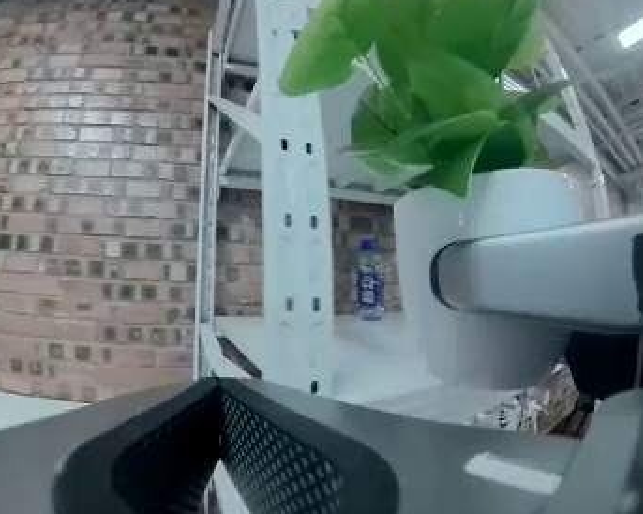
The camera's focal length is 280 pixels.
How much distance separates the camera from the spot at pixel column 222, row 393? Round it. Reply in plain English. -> The spot at pixel column 222, row 393 lies at roughly 10 cm from the camera.
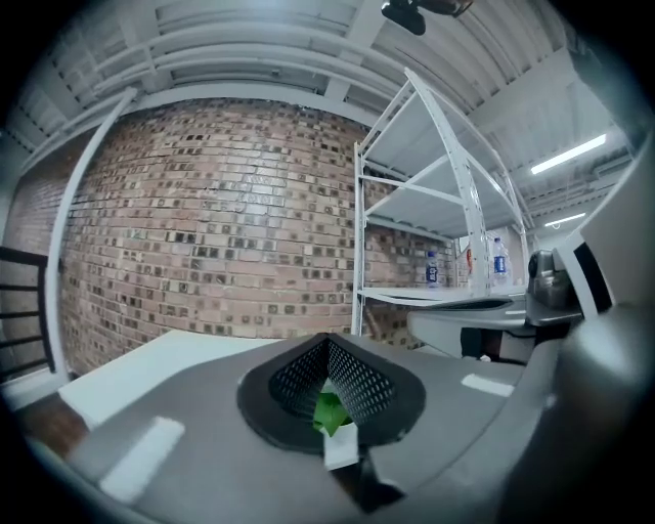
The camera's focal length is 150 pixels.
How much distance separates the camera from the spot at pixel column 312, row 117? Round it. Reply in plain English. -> The spot at pixel column 312, row 117 lies at roughly 90 cm from the camera.
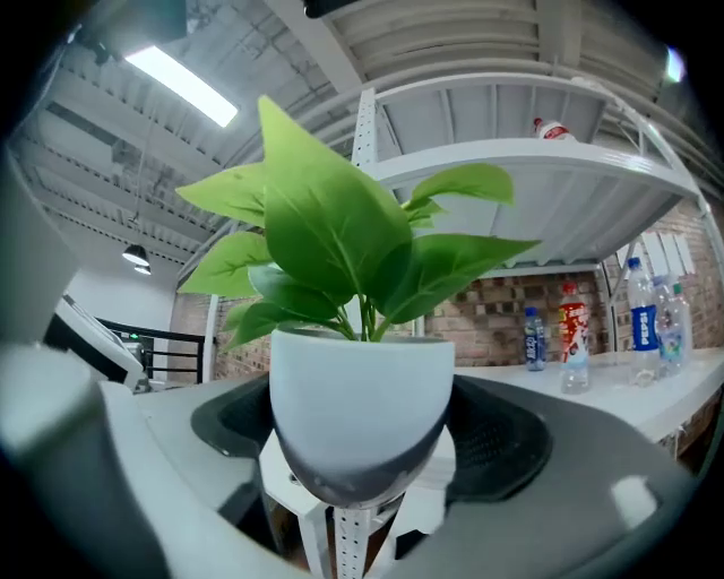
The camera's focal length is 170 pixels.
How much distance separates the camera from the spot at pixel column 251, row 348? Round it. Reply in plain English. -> The spot at pixel column 251, row 348 lies at roughly 127 cm from the camera.
